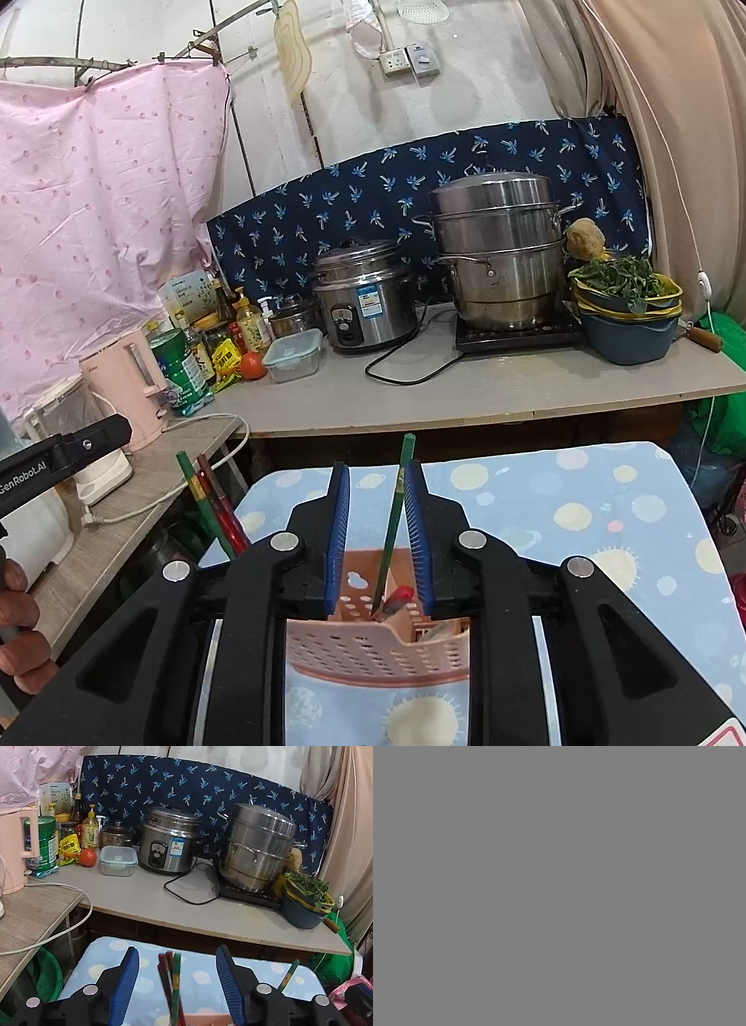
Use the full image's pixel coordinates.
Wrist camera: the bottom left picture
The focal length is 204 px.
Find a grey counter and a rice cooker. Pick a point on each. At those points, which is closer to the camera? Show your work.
Grey counter: pixel (176, 910), depth ≈ 63.7 cm
Rice cooker: pixel (168, 841), depth ≈ 77.2 cm
Depths: 63.7 < 77.2
Answer: grey counter
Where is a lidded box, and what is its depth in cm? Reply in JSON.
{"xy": [118, 861], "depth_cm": 73.0}
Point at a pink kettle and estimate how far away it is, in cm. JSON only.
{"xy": [14, 847], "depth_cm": 43.3}
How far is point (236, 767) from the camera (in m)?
0.944
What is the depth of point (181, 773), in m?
0.888
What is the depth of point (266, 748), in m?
0.864
